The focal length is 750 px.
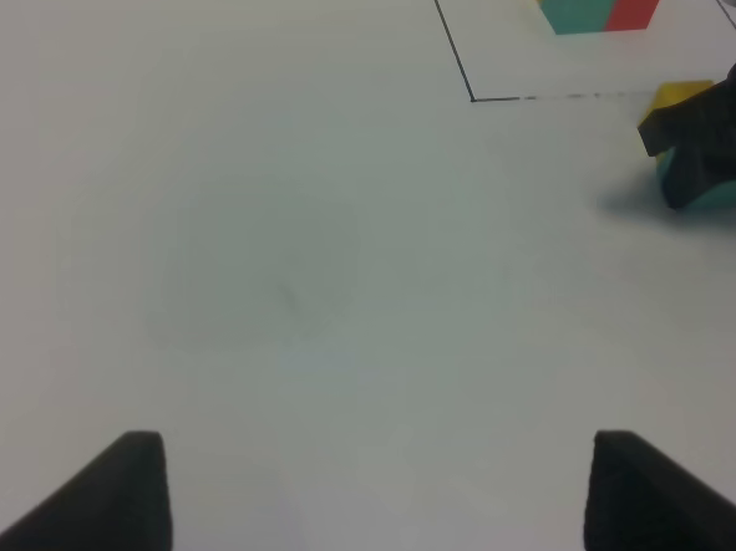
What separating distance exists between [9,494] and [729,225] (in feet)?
1.413

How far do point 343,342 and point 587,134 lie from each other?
0.792 feet

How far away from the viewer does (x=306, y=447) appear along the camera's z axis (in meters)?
0.363

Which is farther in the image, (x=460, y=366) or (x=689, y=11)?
(x=689, y=11)

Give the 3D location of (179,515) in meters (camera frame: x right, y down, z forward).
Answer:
(-0.084, 0.107, 0.338)

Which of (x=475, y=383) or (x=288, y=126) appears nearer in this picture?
(x=475, y=383)

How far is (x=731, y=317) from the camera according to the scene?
436 mm

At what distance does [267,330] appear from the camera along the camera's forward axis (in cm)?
40.0

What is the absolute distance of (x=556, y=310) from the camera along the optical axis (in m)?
0.427

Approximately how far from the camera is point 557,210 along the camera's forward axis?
47.4cm

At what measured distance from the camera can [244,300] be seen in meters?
0.411

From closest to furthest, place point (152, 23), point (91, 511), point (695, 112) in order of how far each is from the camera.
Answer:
point (91, 511), point (695, 112), point (152, 23)

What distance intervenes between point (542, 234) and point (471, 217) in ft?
0.145

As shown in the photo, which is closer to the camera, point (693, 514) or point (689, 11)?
point (693, 514)

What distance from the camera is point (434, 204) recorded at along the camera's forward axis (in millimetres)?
467

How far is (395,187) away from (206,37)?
188 mm

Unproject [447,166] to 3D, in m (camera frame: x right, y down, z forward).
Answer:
(0.052, -0.071, 0.489)

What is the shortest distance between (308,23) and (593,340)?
316 millimetres

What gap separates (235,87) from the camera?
0.514m

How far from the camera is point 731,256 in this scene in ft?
1.523

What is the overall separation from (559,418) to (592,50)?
1.048ft

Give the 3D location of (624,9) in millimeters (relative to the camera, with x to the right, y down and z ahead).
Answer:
(194, -202, 577)

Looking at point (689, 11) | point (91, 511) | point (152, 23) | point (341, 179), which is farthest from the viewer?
point (689, 11)
